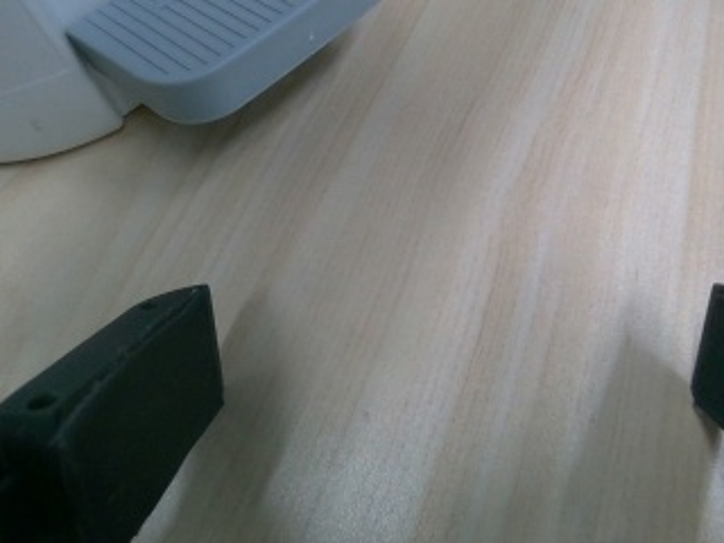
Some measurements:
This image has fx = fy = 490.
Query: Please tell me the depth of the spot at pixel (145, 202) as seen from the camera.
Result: 12.0 centimeters.
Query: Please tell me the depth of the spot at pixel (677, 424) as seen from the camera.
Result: 8.8 centimeters.
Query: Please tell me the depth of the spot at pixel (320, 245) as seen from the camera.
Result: 11.1 centimeters.
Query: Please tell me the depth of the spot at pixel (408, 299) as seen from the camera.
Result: 10.3 centimeters.
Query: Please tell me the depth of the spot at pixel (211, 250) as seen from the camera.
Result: 11.2 centimeters.
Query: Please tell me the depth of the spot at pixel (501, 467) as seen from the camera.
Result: 8.7 centimeters.
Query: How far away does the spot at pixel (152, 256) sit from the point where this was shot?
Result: 11.3 centimeters.
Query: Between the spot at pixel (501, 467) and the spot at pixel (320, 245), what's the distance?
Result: 5.9 centimeters.
